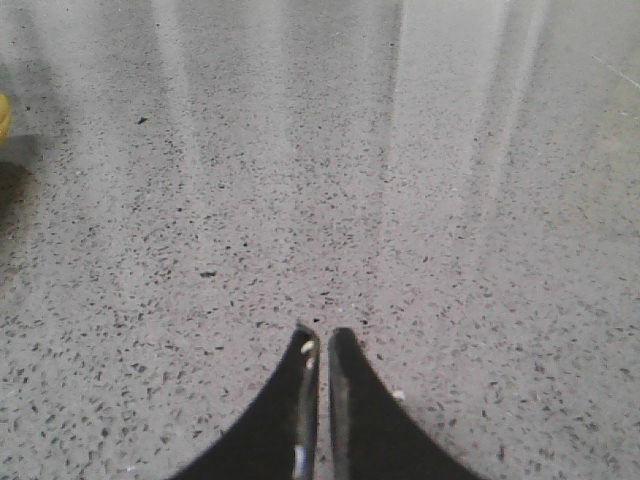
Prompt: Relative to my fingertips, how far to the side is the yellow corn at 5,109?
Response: left 168 mm

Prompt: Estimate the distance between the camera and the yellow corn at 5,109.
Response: roughly 264 mm

